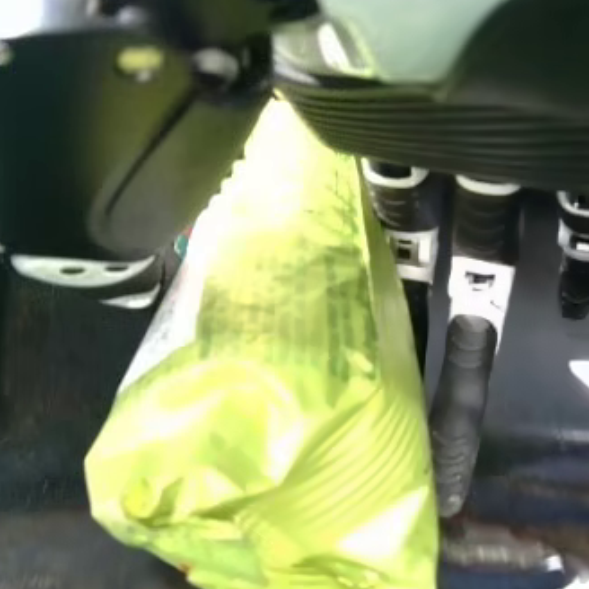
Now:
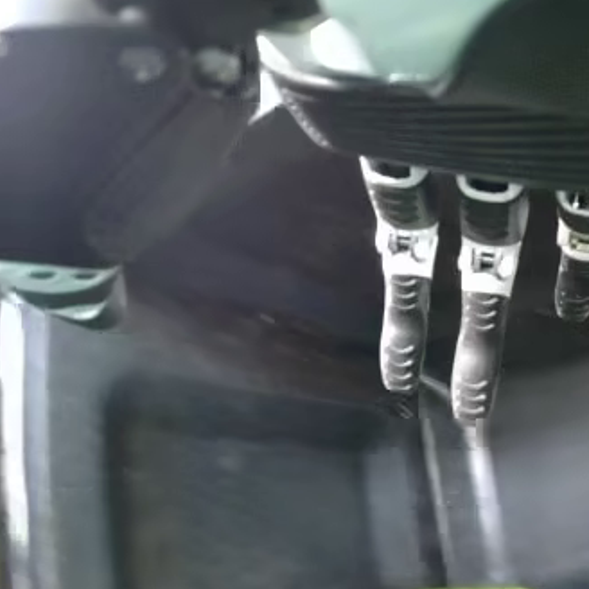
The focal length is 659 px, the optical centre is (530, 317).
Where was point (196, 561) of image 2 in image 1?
[77, 339]
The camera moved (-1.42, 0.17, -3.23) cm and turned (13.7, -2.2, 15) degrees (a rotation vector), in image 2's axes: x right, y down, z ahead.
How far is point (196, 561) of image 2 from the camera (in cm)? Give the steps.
Same point in image 1: (77, 339)
Lens distortion: too large to triangulate
Estimated depth ≈ 25.6 cm
